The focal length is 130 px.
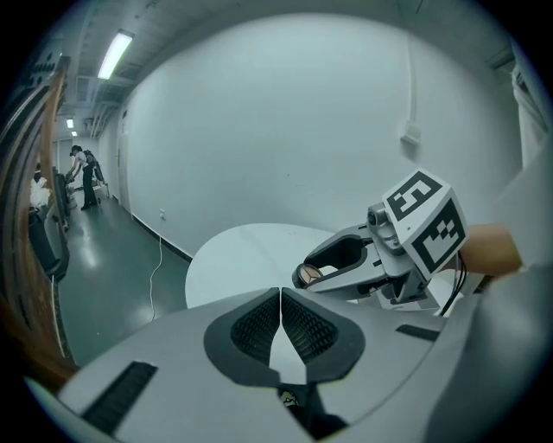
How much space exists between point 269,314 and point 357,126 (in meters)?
0.710

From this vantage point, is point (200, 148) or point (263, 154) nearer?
point (263, 154)

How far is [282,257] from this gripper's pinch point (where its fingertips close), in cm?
26.2

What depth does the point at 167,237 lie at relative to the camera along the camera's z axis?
3.860 feet

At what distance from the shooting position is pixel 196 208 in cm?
88.6

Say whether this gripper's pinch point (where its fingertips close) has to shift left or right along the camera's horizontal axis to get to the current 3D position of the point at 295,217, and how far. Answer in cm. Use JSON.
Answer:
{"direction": "right", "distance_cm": 8.1}

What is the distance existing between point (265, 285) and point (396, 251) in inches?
9.58

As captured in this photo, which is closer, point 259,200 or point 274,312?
point 274,312

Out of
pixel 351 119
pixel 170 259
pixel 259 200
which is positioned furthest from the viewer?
pixel 170 259

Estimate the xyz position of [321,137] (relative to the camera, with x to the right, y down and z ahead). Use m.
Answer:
(0.195, -0.389, 0.515)

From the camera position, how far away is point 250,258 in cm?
33.3

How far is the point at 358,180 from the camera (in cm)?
52.7

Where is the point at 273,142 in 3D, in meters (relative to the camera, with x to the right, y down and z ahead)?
(-0.026, -0.399, 0.586)

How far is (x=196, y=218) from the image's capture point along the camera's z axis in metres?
0.915

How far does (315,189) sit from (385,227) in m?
0.512

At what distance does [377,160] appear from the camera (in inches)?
18.57

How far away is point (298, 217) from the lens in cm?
67.0

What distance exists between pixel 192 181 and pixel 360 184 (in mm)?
1053

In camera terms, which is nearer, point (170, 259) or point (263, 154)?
point (263, 154)

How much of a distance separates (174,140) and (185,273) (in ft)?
3.904

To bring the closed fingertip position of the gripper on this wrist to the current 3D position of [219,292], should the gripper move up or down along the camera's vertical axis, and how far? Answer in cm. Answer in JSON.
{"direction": "down", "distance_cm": 8.1}

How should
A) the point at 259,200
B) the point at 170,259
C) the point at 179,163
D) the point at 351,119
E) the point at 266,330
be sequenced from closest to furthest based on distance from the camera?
the point at 266,330 < the point at 351,119 < the point at 259,200 < the point at 179,163 < the point at 170,259

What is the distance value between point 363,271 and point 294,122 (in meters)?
0.666

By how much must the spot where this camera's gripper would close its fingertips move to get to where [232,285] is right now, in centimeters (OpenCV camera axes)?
(-10.4, 7.6, 13.4)

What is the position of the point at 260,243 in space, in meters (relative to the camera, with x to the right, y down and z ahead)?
(-0.058, 0.066, 0.408)

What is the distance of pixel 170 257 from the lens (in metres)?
1.153

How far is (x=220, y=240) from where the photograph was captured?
14.57 inches
